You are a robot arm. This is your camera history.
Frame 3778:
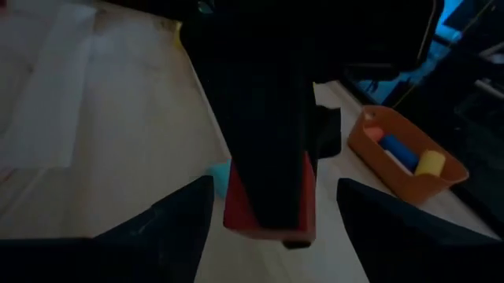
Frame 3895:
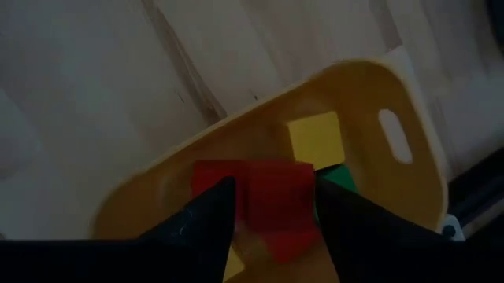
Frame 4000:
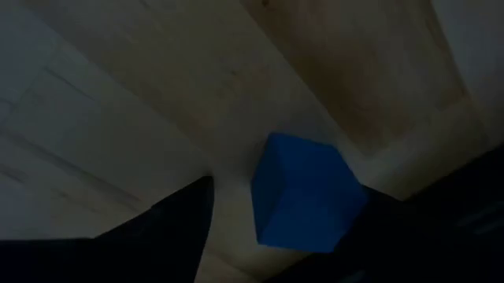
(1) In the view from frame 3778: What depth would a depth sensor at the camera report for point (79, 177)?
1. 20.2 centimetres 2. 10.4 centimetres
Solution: 1
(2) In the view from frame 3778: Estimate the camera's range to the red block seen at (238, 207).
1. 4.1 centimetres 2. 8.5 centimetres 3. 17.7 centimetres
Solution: 2
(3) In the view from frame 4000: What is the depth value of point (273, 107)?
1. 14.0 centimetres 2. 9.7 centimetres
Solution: 2
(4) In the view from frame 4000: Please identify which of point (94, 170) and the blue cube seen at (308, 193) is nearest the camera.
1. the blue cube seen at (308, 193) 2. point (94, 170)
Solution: 1
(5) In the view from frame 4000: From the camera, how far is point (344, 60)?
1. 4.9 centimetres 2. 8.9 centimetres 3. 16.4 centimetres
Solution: 2
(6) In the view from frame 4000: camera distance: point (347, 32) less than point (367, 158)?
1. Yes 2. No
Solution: 1
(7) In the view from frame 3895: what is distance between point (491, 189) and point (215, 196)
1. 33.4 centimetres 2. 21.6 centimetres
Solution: 2
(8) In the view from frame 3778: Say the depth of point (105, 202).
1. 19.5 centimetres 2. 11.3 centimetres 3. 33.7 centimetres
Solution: 1
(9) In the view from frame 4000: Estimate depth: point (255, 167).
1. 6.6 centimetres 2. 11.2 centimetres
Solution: 2
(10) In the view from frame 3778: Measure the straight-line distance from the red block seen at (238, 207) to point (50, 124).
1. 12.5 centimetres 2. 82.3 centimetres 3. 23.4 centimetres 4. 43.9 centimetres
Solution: 3
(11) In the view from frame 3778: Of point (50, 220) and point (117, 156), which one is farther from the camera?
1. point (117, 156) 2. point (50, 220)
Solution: 1
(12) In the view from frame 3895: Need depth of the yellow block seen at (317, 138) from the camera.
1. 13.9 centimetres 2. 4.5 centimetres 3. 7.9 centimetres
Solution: 1
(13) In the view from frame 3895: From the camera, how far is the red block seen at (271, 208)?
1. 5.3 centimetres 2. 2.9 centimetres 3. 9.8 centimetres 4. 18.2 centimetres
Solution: 3
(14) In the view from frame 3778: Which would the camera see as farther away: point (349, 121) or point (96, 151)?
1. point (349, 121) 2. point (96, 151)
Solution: 1
